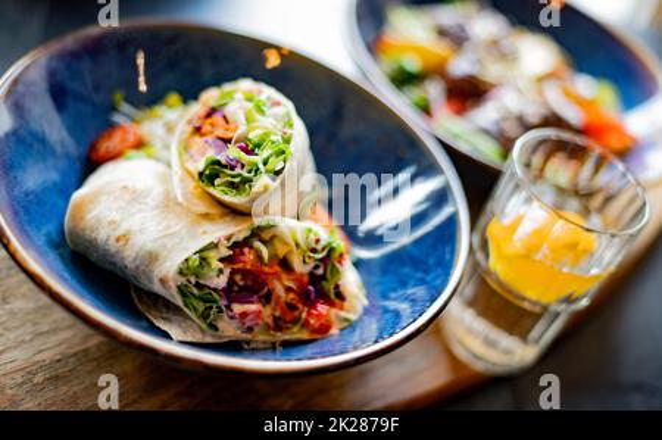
**Question:** Roughly how long would you say the drinking glass at pixel column 543, row 249 is? Roughly is fine. Say it as you would aloud.
**Answer:** ten centimetres

**Question:** Verify: width of the drinking glass at pixel column 543, row 249 > 12 centimetres? Write 1 for yes and 0 for no.
**Answer:** 0

**Question:** Let me know the depth of the drinking glass at pixel column 543, row 249. Roughly is fine. Say it as you would aloud.
**Answer:** thirty-nine centimetres

**Question:** how far apart the sliced tomato at pixel column 115, row 143 and the rolled tortilla at pixel column 215, row 256
Roughly is fine. Say it as you would aloud.
**Answer:** seven centimetres

**Question:** Let me know the depth of the rolled tortilla at pixel column 215, row 256. Roughly is fine. Say it as you would aloud.
**Answer:** thirty-six centimetres

